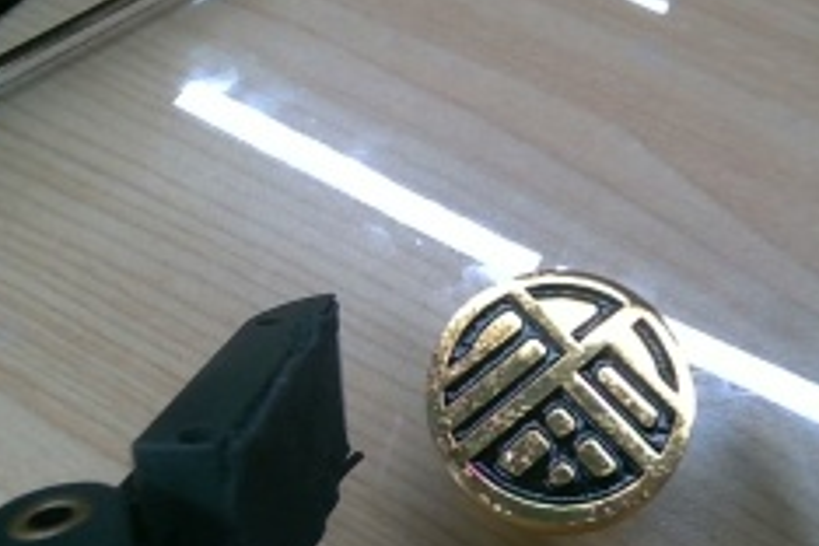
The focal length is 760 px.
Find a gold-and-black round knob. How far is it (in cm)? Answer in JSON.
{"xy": [565, 397], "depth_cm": 10.1}
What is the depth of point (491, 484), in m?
0.10
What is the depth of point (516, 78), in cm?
15.2
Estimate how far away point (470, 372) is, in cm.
10.3
